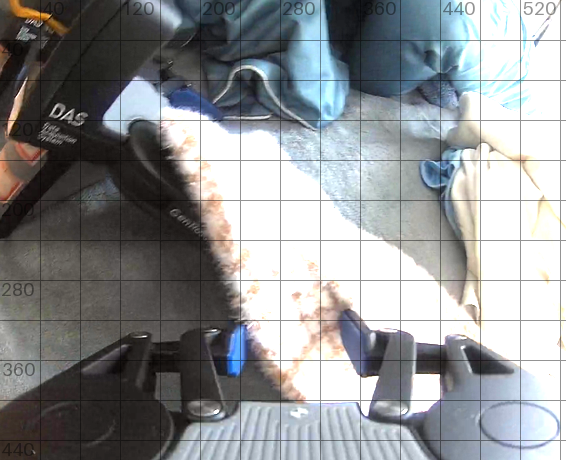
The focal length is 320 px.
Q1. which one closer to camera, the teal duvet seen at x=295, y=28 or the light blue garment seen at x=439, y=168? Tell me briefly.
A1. Pretty sure it's the teal duvet.

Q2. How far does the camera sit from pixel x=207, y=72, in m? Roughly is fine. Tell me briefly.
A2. Maybe 0.27 m.

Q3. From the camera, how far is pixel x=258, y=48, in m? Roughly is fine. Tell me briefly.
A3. The camera is 0.27 m from pixel x=258, y=48.

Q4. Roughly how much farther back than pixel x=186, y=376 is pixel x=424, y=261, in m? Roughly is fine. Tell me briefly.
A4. My estimate is 0.20 m.

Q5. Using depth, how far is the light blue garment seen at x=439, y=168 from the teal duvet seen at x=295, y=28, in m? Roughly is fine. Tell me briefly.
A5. It's about 0.22 m.

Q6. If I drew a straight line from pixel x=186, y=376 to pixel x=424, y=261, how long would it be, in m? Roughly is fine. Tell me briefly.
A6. Looks like 0.25 m.

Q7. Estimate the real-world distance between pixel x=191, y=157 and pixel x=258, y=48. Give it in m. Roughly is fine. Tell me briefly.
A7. It comes to 0.20 m.

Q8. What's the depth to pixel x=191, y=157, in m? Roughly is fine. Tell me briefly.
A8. 0.14 m.

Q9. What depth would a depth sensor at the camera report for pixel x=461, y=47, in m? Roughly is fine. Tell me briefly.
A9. Pixel x=461, y=47 sits about 0.32 m away.

